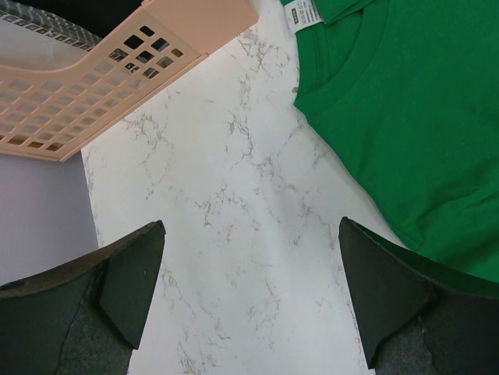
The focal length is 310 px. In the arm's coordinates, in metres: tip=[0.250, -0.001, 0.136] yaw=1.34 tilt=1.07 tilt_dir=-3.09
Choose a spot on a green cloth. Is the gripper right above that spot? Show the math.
Green cloth: at (406, 108)
Where the gripper would land: (318, 226)
Offset right in the image ~ 0.074 m
Offset up in the image ~ 0.089 m
Image right, in the arm's axes = (cos(yaw), sin(yaw)) = (cos(1.34), sin(1.34)) = (0.229, 0.973)
Image up, in the arm's axes = (-sin(yaw), cos(yaw)) = (-0.973, 0.229)
Move = offset right * image right + offset up * image up = 0.074 * (0.229, 0.973) + 0.089 * (-0.973, 0.229) = (-0.070, 0.092) m
Target = tip + move = (0.250, -0.001) + (-0.070, 0.092) = (0.180, 0.091) m
Distance to move = sqrt((-0.070)**2 + 0.092**2) = 0.116 m
Lined up (within 0.02 m)? 0.116 >= 0.02, so no
